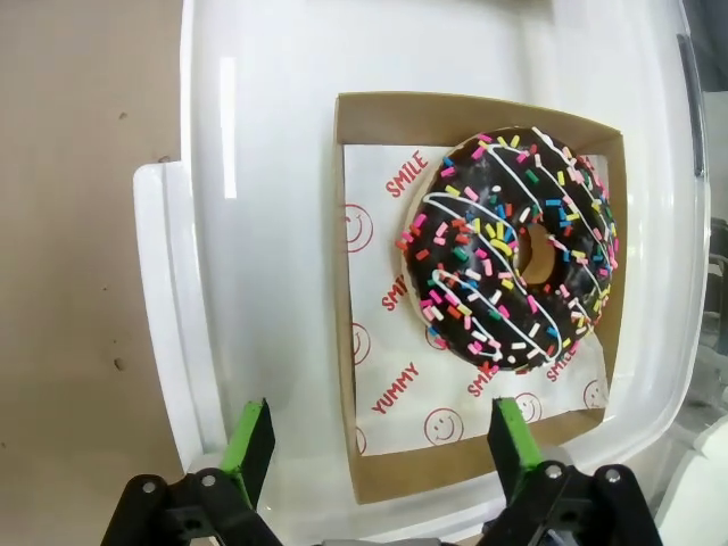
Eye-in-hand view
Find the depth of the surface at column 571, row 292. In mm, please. 157mm
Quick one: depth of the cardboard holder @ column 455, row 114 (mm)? 137mm
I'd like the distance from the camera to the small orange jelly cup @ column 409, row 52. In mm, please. small orange jelly cup not visible
